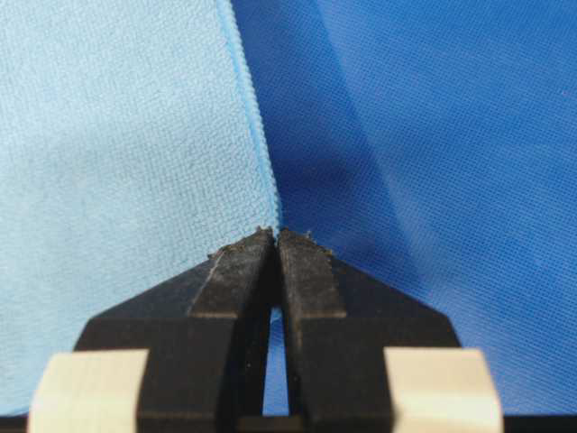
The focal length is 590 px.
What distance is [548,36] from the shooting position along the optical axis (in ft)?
0.68

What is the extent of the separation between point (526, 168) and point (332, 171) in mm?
66

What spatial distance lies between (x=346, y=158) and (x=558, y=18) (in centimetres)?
9.5

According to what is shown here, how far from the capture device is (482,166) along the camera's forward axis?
19.6 centimetres

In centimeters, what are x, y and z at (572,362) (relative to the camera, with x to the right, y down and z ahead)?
(9.0, 4.3, 18.3)

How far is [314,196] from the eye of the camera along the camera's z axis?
0.19 metres

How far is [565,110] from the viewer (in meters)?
0.20

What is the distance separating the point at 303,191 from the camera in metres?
0.19

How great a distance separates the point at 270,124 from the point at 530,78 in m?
0.09

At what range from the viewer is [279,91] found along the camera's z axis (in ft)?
0.65

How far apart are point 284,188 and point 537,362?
0.10m

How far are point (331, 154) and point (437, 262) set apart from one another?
4.9 cm

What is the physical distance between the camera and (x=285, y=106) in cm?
19.7

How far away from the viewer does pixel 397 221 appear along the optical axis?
0.625ft

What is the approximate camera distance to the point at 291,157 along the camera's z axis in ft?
0.63

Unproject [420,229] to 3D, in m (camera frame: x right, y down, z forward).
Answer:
(0.044, 0.001, 0.191)

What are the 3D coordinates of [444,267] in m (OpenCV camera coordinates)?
(0.051, 0.014, 0.188)

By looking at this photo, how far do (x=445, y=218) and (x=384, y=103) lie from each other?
0.04 meters
